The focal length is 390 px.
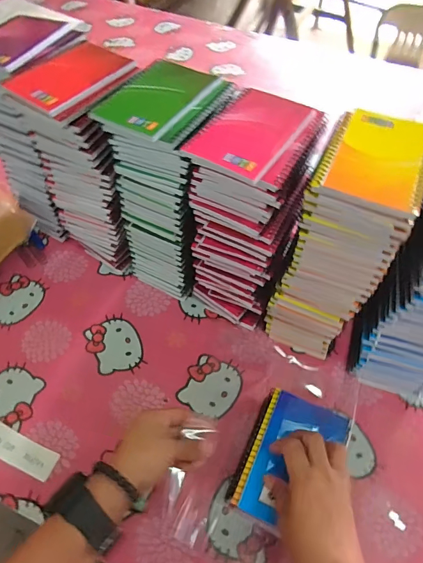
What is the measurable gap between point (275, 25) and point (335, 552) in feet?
7.910

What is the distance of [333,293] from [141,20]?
1075 millimetres

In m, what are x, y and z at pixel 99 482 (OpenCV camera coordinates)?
(-0.094, 0.170, 0.327)

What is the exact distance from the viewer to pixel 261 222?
15.68 inches

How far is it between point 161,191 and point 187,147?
80mm

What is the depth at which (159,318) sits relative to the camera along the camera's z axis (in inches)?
22.41

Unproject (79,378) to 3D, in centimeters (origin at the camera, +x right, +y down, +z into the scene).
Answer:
(-17.5, 12.8, 51.4)

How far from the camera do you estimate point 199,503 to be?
17.13 inches

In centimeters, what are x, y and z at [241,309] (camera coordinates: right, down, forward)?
(4.3, 4.0, 54.6)

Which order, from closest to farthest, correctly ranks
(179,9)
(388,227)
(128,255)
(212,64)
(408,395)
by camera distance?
(388,227), (408,395), (128,255), (212,64), (179,9)

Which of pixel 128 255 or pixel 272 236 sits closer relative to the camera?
pixel 272 236

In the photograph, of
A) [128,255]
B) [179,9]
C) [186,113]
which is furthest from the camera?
[179,9]

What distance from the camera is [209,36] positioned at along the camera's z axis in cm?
108.0

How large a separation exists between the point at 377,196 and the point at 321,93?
74.7cm

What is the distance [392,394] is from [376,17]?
2400 mm

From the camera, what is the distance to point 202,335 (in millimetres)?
556

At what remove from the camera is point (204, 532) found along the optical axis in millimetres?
421

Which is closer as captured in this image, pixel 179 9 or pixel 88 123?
pixel 88 123

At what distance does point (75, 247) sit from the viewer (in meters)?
0.636

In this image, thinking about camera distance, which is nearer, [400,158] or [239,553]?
[400,158]

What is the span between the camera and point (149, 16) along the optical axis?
1.129 m

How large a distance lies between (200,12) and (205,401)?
7.960 ft

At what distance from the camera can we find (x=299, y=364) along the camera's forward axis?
0.526 m
